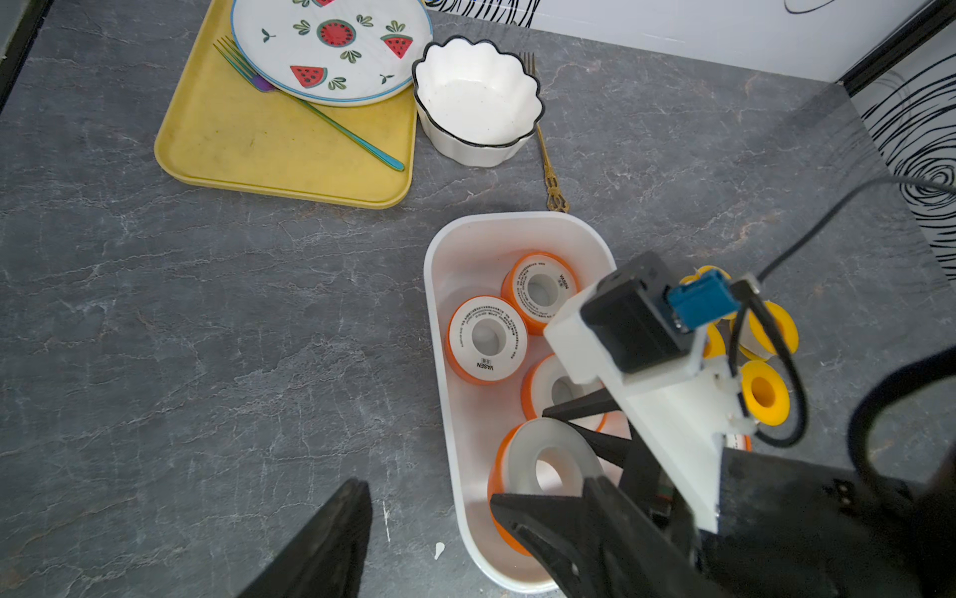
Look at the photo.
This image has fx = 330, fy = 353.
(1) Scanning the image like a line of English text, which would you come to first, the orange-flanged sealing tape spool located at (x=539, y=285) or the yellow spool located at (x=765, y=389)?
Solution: The orange-flanged sealing tape spool.
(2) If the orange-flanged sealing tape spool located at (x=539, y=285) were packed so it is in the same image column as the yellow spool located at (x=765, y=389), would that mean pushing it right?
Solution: Yes.
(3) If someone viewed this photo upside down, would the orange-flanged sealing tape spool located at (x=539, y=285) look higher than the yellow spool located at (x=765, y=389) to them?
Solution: No.
